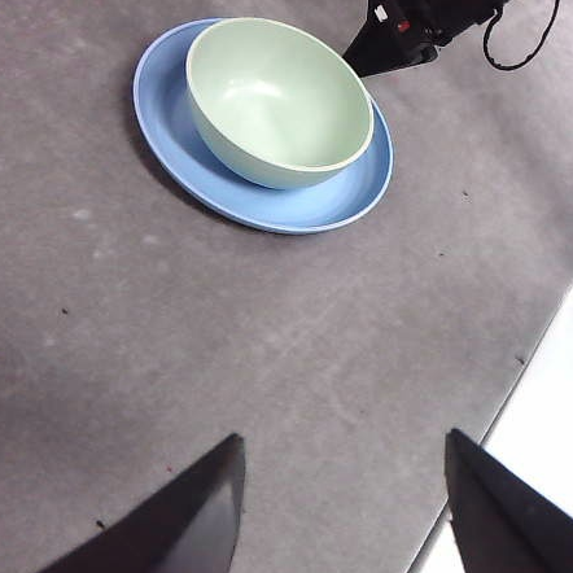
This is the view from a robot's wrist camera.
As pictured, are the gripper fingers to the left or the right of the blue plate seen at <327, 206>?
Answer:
right
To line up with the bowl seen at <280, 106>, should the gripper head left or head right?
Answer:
left
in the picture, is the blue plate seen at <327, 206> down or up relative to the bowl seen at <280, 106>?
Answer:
down
